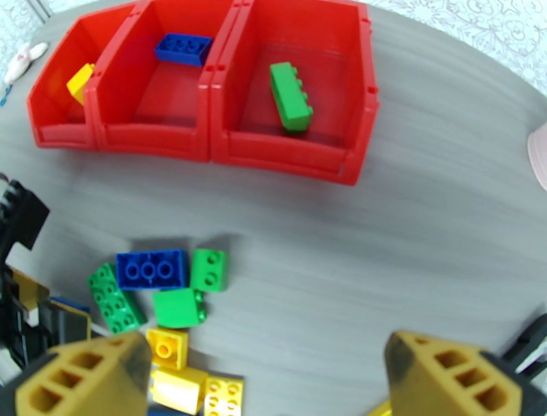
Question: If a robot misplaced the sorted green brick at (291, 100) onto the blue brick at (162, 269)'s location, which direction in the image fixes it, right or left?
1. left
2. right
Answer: 2

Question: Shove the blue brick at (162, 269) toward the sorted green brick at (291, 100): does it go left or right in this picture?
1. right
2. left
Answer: 1

